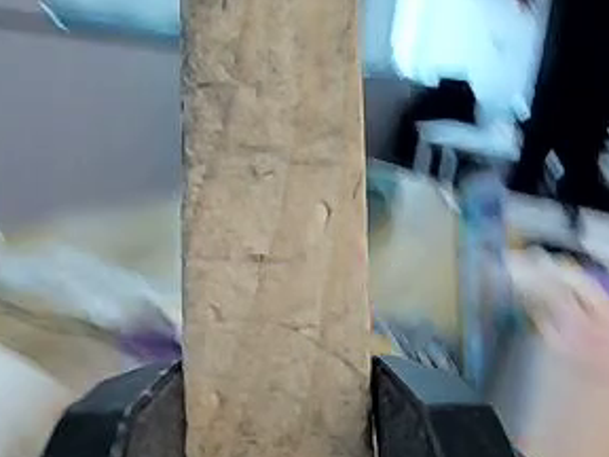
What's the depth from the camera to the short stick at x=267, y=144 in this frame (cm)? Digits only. 10.7
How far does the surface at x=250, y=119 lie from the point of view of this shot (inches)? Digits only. 4.2
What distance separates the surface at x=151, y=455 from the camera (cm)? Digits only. 7.5
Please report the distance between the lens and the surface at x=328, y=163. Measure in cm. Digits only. 10.6
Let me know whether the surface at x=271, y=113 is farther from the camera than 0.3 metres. No
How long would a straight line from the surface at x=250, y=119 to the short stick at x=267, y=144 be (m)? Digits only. 0.005
